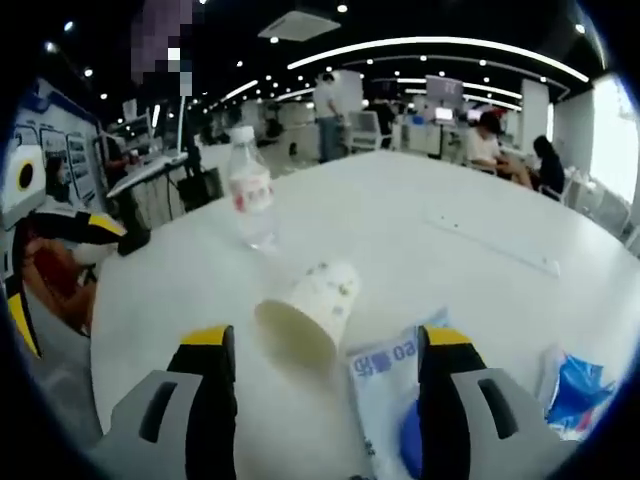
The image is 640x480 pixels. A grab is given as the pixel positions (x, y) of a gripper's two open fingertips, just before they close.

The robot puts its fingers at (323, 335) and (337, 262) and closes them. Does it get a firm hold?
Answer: No

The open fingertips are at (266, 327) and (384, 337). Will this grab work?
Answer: No

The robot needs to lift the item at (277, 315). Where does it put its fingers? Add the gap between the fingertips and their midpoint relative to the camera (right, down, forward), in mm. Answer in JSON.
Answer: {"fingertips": [[252, 308], [347, 349]], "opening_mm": 86, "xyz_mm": [-23, 70, 148]}

